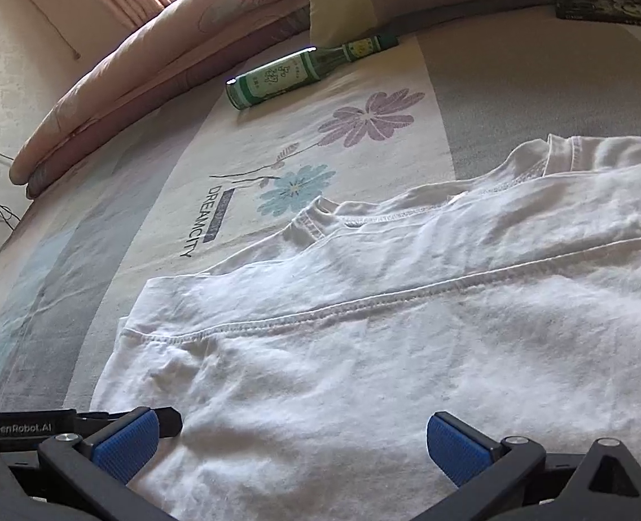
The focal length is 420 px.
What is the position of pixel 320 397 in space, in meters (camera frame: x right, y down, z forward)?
(0.000, 0.065, 0.194)

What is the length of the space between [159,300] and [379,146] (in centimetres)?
22.3

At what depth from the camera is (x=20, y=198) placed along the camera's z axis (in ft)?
5.41

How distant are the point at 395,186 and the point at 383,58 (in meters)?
0.27

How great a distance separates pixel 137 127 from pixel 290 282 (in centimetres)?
82.6

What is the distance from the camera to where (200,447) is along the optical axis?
0.21m

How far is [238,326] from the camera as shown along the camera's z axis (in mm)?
256

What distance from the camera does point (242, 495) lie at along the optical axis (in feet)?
0.58

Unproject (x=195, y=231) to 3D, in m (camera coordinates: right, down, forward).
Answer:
(-0.121, -0.030, 0.397)

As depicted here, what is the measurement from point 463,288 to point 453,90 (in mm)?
243

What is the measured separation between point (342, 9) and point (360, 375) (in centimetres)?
51.6

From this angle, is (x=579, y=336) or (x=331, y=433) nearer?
(x=579, y=336)

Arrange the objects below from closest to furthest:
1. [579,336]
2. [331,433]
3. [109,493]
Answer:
[109,493]
[579,336]
[331,433]

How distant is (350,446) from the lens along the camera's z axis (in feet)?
0.55

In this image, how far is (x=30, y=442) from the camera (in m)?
0.17

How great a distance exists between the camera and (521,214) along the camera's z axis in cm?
20.8

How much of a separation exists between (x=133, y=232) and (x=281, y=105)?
0.25 metres

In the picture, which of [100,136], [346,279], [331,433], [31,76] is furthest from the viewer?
[31,76]

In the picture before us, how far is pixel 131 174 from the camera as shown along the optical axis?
0.64 m

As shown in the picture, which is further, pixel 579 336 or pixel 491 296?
pixel 491 296

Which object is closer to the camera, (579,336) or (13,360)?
(579,336)

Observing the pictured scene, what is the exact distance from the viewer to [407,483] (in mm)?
150

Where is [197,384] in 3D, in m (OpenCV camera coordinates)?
(-0.075, 0.074, 0.241)
